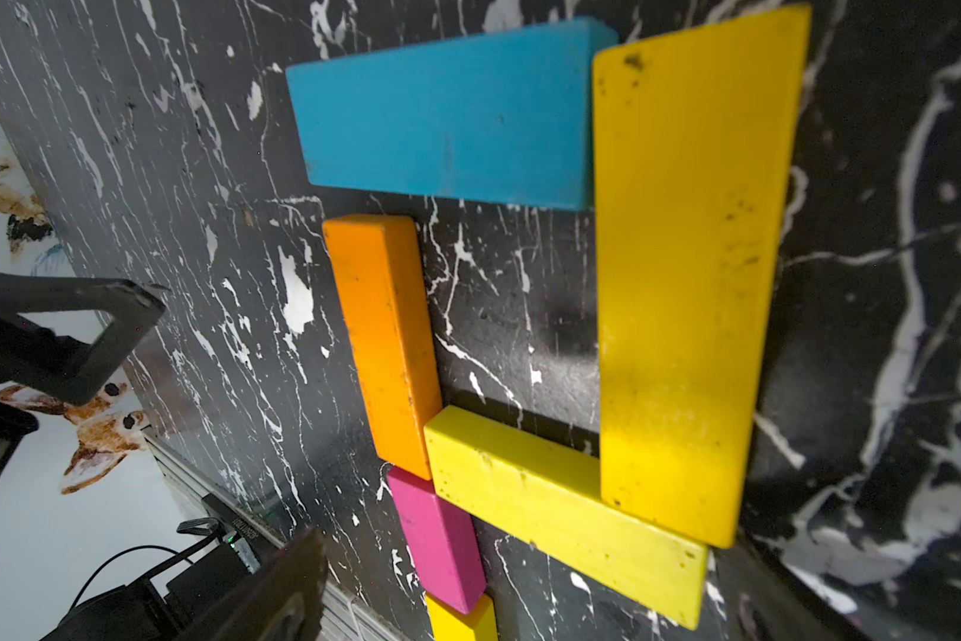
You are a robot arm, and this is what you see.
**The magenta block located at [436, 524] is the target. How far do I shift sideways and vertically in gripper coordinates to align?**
left 1.4 in / down 1.8 in

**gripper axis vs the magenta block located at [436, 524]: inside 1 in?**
no

